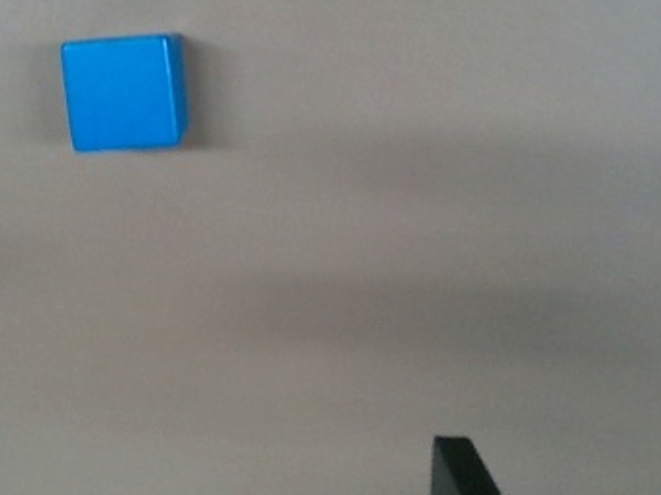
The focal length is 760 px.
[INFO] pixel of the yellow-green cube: yellow-green cube not visible
[INFO] pixel of the blue cube: (x=124, y=92)
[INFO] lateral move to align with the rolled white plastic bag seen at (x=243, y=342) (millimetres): not in view
